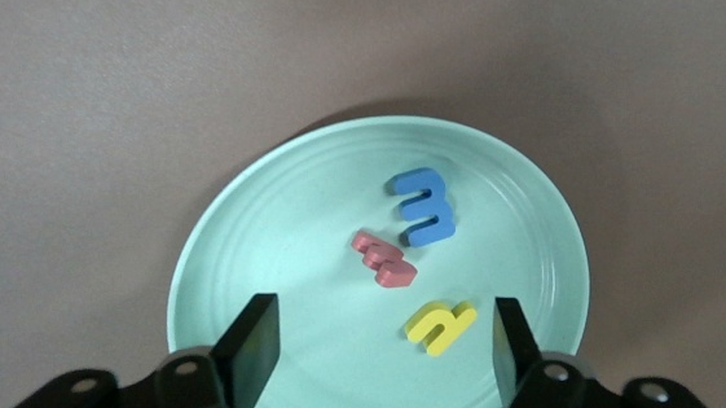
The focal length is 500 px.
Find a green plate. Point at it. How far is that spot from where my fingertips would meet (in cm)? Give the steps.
Where the fingertips would meet: pixel (386, 332), depth: about 16.4 cm
Green plate: pixel (350, 384), depth: about 26.8 cm
Forward = object depth - fingertip depth = 26.8 - 16.4 = 10.4 cm
Right of the fingertips: about -2.6 cm
Down from the fingertips: about 6.7 cm
Total distance = sqrt(forward^2 + right^2 + down^2) = sqrt(10.4^2 + (-2.6)^2 + 6.7^2) = 12.6 cm
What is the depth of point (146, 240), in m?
0.234
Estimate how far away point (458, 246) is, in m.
0.258
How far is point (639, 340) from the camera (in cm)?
30.0
